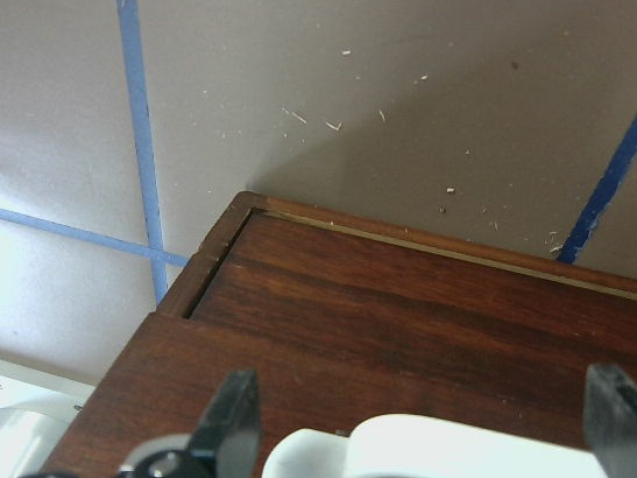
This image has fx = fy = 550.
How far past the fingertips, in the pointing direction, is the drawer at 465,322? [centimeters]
9.6 cm

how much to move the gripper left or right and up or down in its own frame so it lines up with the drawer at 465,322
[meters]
0.025 m right, then 0.020 m down

